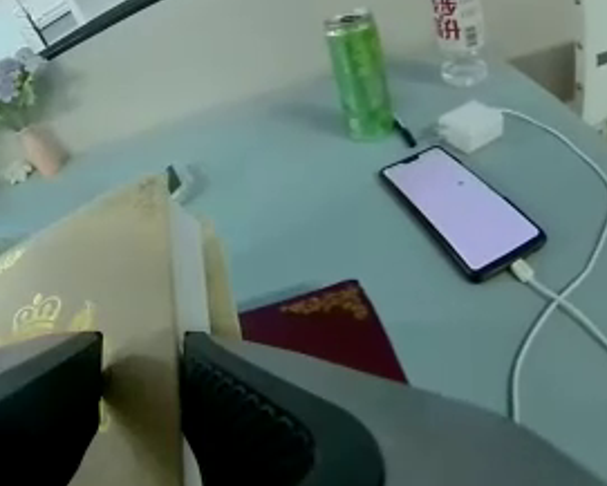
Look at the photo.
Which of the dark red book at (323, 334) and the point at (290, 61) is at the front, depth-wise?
The dark red book at (323, 334)
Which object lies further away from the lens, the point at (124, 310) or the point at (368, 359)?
The point at (368, 359)
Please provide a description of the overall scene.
A gripper holds a tan book with gold decoration above a pale blue-grey tabletop. On the table are a dark red item with gold ornamentation, a smartphone with its screen lit and a cable plugged in, a white charger, a green can and a clear bottle. Flowers in a pinkish vase stand toward the left, against a light-coloured wall.
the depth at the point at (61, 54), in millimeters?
Approx. 476 millimetres
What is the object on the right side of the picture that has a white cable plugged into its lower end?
It is a smartphone.
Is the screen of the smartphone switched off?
No, it is lit.
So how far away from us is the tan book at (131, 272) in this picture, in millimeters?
Approx. 110 millimetres
